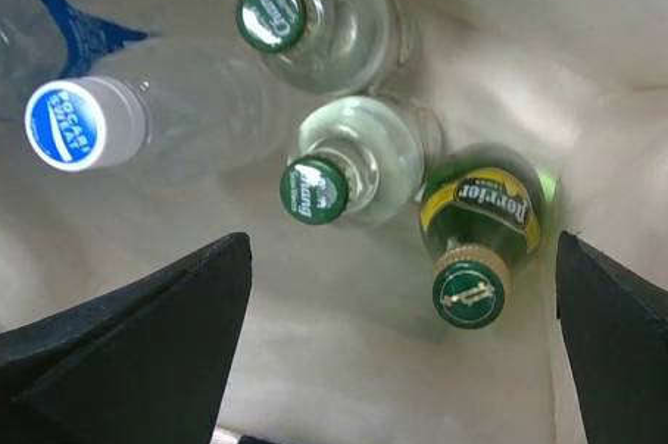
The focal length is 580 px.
Query: In the camera's image, would moving the green Perrier bottle at (483, 213) straight to the right head it toward the beverage bottle at (328, 30)?
Result: no
Query: Consider two statements: the beverage bottle at (328, 30) is to the right of the green Perrier bottle at (483, 213), and the beverage bottle at (328, 30) is to the left of the green Perrier bottle at (483, 213). Which statement holds, the first claim or the second claim?
Result: the second claim
